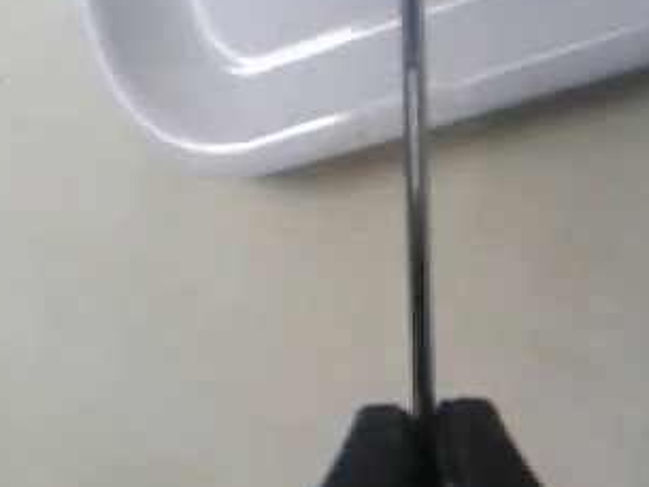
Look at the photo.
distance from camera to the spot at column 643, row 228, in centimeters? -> 15.4
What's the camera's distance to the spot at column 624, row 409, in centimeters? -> 16.1
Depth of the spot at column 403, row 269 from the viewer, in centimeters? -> 17.8
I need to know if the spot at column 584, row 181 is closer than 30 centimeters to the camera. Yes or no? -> yes
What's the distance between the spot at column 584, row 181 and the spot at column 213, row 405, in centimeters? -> 8.8
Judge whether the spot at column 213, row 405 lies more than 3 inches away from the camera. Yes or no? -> yes
